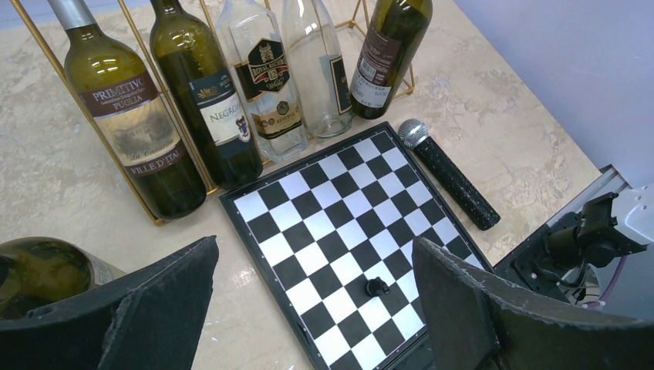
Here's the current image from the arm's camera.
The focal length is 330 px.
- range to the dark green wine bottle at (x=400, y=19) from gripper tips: 14.0 in
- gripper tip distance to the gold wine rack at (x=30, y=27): 15.1 in
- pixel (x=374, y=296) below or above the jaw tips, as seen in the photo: below
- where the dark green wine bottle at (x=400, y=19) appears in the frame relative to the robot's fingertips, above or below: above
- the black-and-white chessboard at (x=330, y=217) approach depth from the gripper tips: 8.3 in
